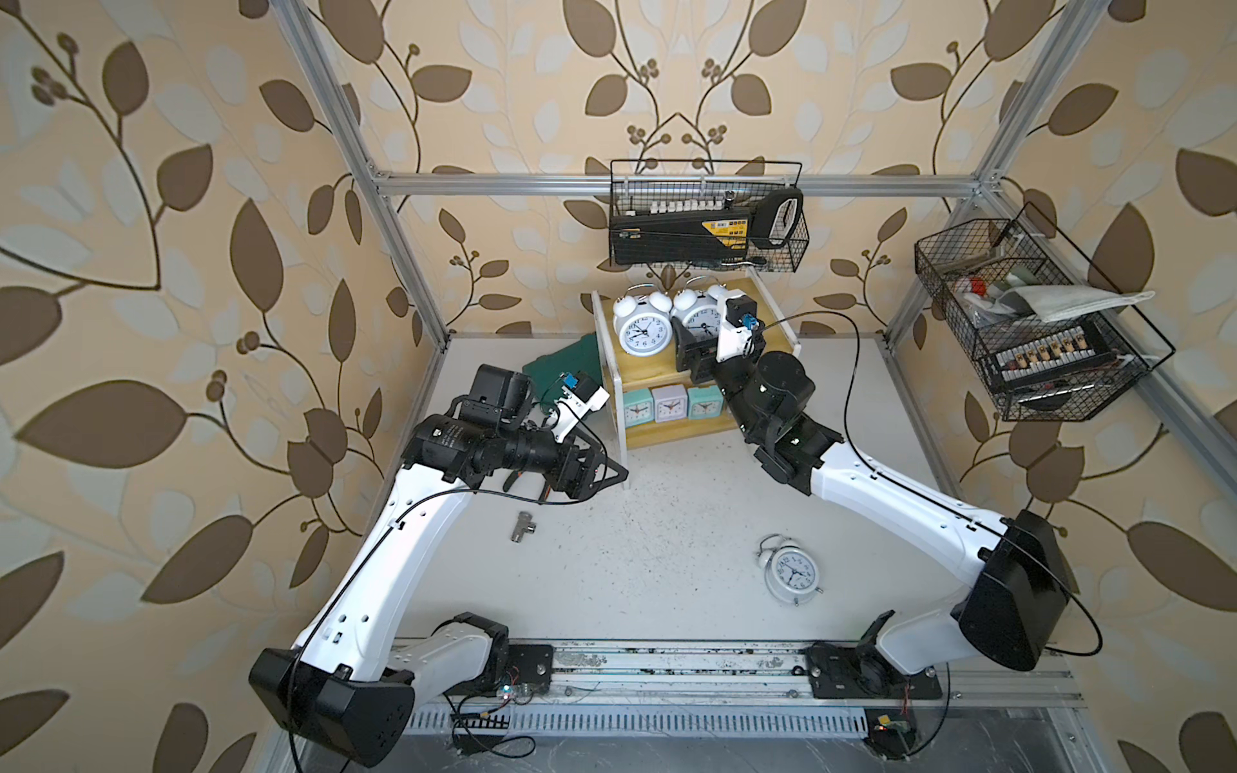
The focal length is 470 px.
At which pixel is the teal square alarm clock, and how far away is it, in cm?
(637, 404), 83.7 cm
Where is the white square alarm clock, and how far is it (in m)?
(669, 402), 0.847 m
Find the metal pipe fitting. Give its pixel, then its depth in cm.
(525, 524), 89.8 cm
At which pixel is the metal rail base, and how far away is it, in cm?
(716, 688), 74.5 cm
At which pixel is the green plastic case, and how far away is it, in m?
(542, 374), 1.110 m
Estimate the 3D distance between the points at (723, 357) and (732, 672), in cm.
52.1
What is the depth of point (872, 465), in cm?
52.6
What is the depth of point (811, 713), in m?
0.721
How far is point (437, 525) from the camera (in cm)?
44.9
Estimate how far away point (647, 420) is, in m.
0.863
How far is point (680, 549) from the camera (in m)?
0.886
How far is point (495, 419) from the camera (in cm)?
53.6
